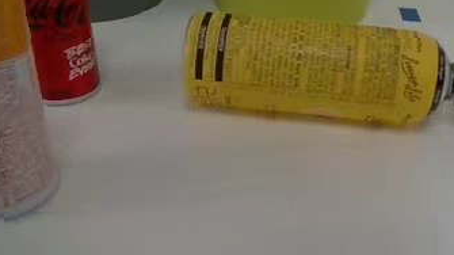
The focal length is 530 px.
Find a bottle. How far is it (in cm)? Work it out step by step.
Pixel: (367, 75)
Edges: (337, 117), (346, 24)
Size in pixels = sqrt((346 - 337)^2 + (117 - 24)^2) = 93 px
Actual size ≈ 6.1 cm
Distance = focal length * actual size / size in pixels = 530 * 6.1 / 93 = 34.8 cm
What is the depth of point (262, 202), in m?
0.297
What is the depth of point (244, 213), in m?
0.289
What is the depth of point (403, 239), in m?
0.277
